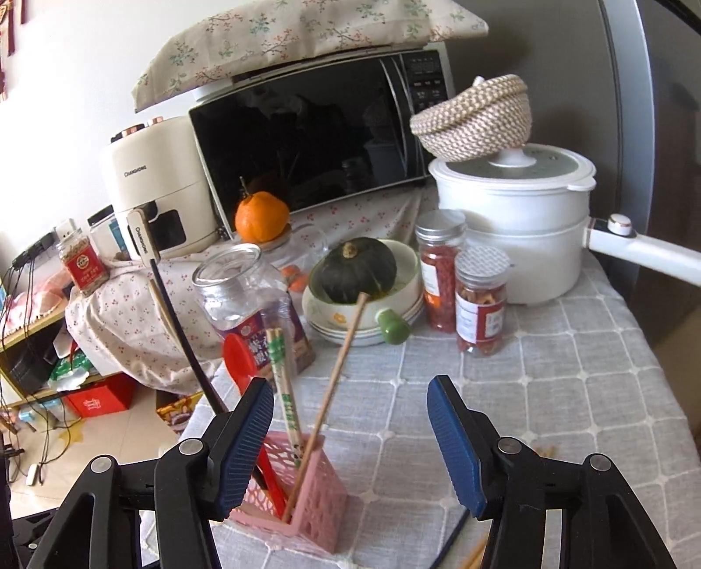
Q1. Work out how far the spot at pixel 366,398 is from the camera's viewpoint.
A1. 0.352 m

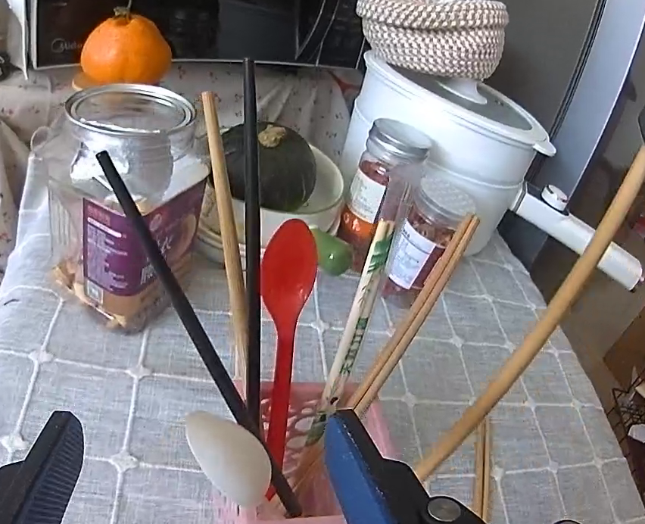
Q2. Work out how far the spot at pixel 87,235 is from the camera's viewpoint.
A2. 0.275 m

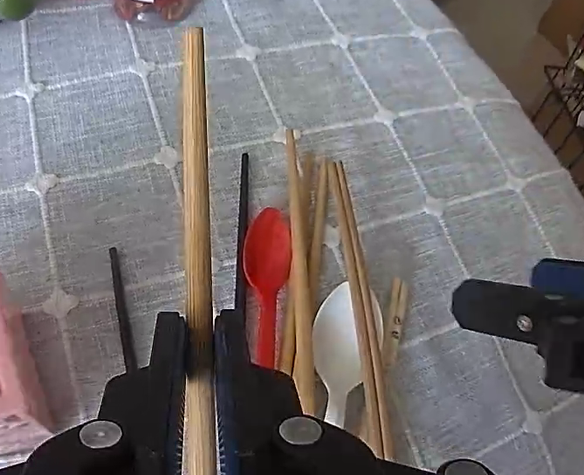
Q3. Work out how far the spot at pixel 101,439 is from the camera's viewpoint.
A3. 0.076 m

